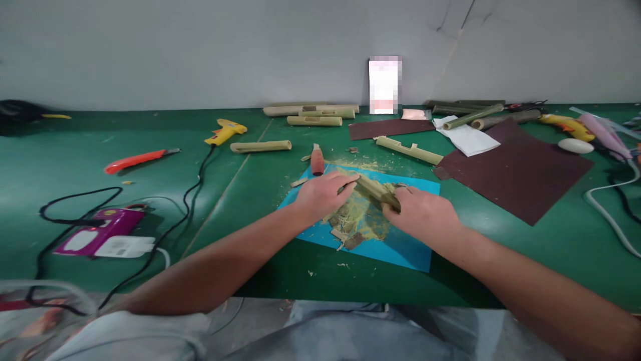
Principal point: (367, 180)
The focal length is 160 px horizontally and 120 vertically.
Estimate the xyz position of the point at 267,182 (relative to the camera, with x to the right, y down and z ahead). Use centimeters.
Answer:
(-22.3, 0.7, 35.4)

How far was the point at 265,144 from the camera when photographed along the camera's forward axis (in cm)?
39.0

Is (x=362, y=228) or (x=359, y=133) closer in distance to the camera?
(x=362, y=228)

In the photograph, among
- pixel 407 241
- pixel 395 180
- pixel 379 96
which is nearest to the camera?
pixel 407 241

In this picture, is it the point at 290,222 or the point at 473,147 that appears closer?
the point at 290,222

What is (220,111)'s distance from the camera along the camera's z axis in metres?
0.525

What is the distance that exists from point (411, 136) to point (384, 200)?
0.253 m

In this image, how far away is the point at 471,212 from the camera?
0.297m

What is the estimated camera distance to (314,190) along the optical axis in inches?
9.65

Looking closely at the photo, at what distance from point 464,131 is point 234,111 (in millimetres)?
710

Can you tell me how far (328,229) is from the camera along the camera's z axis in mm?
287

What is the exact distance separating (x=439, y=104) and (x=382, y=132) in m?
0.214

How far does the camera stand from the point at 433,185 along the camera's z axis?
33.0 centimetres

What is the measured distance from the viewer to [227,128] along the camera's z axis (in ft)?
1.454

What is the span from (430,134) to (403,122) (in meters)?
0.093

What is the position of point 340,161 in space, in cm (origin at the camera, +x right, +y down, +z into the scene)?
(-6.5, -5.9, 38.0)

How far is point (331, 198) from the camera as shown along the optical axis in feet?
0.840

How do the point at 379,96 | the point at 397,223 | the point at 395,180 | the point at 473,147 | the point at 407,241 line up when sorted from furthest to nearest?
1. the point at 379,96
2. the point at 473,147
3. the point at 395,180
4. the point at 407,241
5. the point at 397,223

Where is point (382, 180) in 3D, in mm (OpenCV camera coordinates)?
(33, 0, 344)

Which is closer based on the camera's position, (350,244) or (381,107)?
(350,244)

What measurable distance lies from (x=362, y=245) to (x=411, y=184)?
0.598 feet

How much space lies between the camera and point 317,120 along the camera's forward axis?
1.459 ft

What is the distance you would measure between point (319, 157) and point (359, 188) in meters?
0.134
